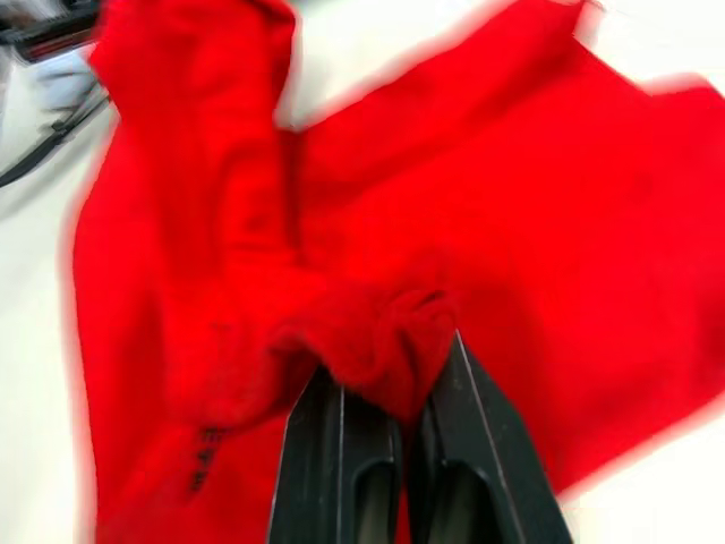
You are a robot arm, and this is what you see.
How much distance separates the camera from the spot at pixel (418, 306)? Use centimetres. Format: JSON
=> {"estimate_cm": 7.4}
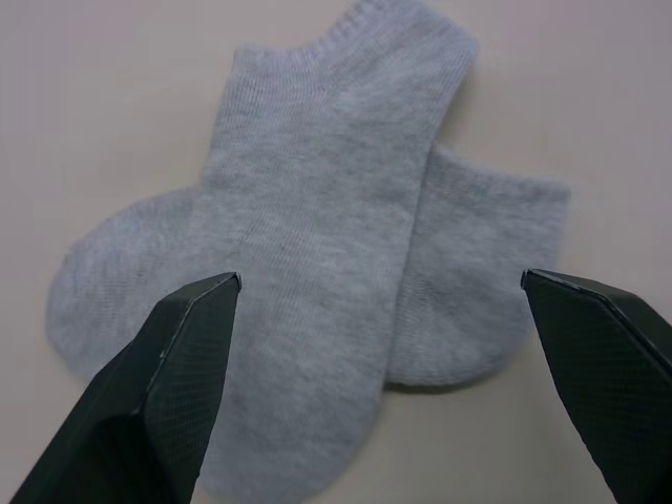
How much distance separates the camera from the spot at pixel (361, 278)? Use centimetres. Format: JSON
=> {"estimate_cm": 11.3}
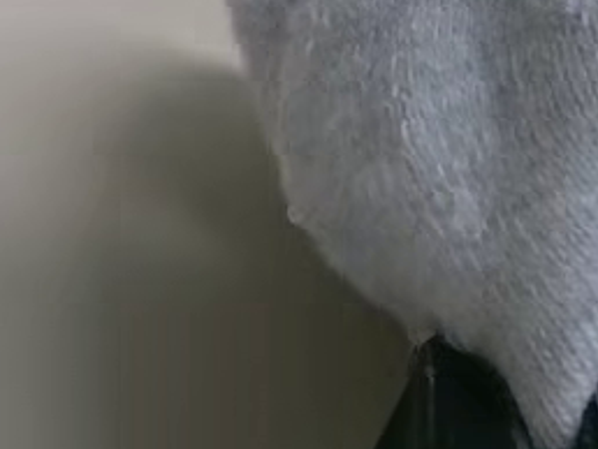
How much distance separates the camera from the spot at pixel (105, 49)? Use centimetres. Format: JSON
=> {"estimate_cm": 12.3}
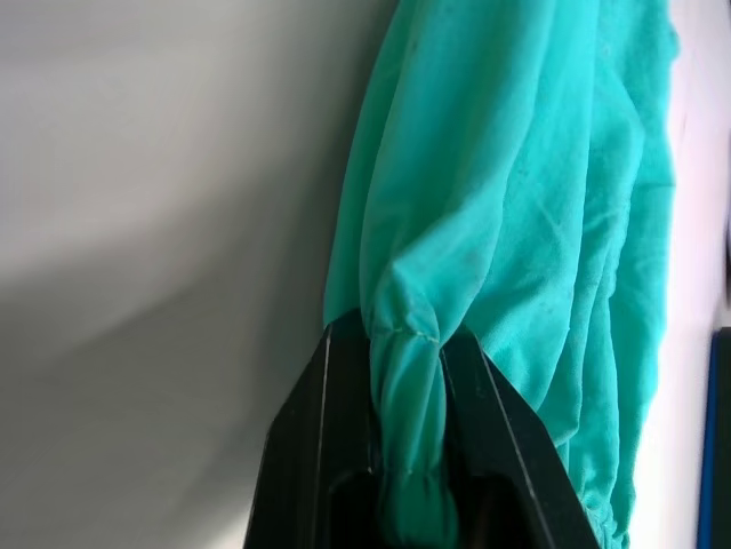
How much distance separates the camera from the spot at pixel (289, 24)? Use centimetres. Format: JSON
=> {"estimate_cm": 9.1}
